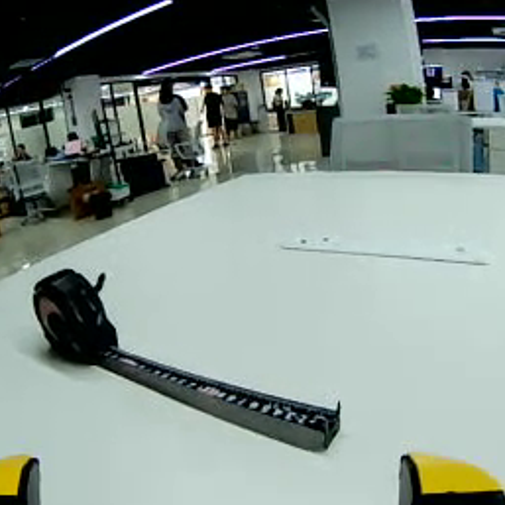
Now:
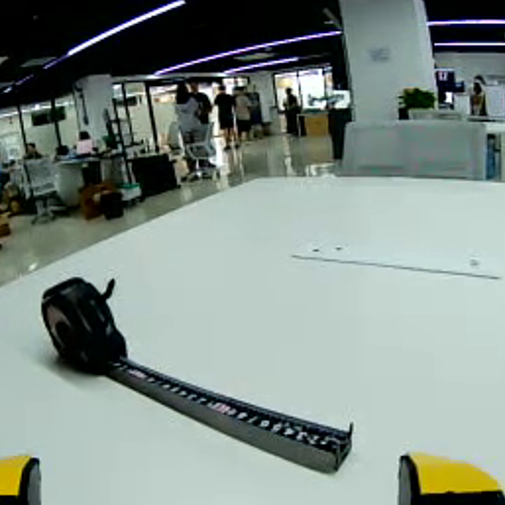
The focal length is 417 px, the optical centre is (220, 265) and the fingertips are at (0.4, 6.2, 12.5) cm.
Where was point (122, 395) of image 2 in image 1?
[115, 384]
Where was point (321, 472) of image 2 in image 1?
[311, 451]
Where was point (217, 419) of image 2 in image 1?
[207, 403]
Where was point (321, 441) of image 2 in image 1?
[310, 420]
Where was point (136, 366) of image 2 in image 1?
[127, 354]
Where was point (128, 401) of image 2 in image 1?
[121, 390]
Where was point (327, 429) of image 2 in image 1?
[315, 408]
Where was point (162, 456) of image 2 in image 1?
[154, 441]
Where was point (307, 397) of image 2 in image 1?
[297, 380]
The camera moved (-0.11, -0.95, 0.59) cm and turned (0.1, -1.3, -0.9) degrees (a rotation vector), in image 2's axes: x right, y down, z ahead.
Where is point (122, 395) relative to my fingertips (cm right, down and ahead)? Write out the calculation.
Match in image 1: (115, 384)
Lens distortion: too large to triangulate
Depth by eye ≈ 34.3 cm
Right of the camera ≈ -8.5 cm
Down from the camera ≈ 11.4 cm
From the fingertips = (right, down, depth) − fingertips = (-8.5, 11.4, 34.3) − (0.4, 6.2, 12.5) = (-8.9, 5.2, 21.8) cm
Between the fingers? no
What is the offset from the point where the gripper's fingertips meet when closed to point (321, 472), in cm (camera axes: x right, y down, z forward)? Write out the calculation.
Match in image 1: (311, 451)
Lens distortion: too large to triangulate
Depth by eye ≈ 23.2 cm
Right of the camera ≈ 6.3 cm
Down from the camera ≈ 12.9 cm
From the fingertips = (right, down, depth) − fingertips = (6.3, 12.9, 23.2) − (0.4, 6.2, 12.5) = (5.9, 6.7, 10.7) cm
Between the fingers? no
